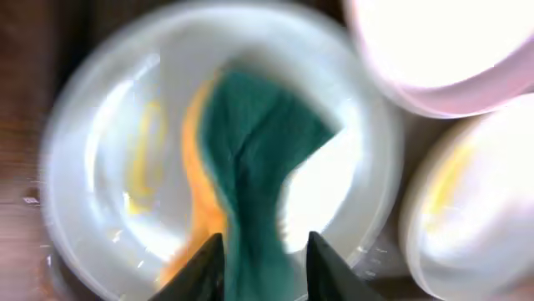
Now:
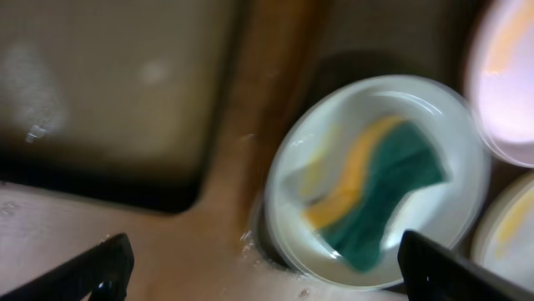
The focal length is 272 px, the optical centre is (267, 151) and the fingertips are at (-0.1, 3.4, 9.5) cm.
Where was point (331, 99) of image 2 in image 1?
[121, 47]
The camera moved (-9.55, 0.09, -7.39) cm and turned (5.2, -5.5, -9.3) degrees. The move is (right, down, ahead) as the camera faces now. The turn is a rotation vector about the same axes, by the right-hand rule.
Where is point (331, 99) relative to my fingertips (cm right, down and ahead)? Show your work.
In image 1: (121, 47)
Lens distortion: small
With the camera's turn undone = (121, 47) rotated by (-5.2, 5.5, 9.3) degrees = (172, 60)
Disparity in x = 172 - 331 = -159 px
Pixels from centre = 172 - 267 = -95 px
Depth = (focal length * move right - pixels from centre * move ahead) / disparity = (272 * (-9.55) - (-95) * (-7.39)) / (-159) = (-2597.6 - 702.05) / (-159) = -3299.65 / (-159) = 20.8 cm
Right of the camera = (x - centre x) * depth / focal length = (331 - 267) * 20.8 / 272 = 4.9 cm
Down from the camera = (y - centre y) * depth / focal length = (99 - 151) * 20.8 / 272 = -4.0 cm
Offset = (right, down, depth) - fingertips = (4.9, -4.0, 20.8) - (-0.1, 3.4, 9.5) = (5.0, -7.4, 11.3) cm
Between the fingers? no
